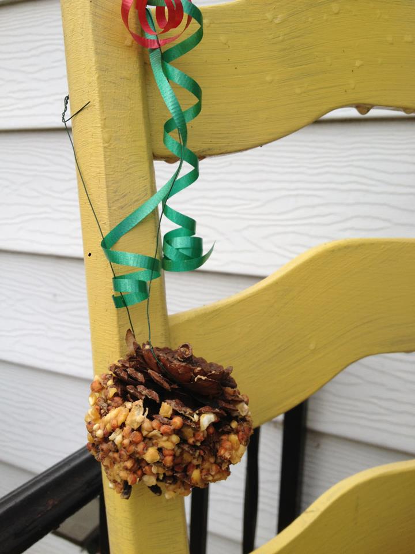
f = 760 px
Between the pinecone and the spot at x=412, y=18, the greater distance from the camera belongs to the spot at x=412, y=18.
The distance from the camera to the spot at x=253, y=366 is 42cm.
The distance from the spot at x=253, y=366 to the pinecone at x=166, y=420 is 8cm.
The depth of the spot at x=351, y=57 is 43cm.
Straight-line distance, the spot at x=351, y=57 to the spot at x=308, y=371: 18cm.
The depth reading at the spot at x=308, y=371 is 44cm.
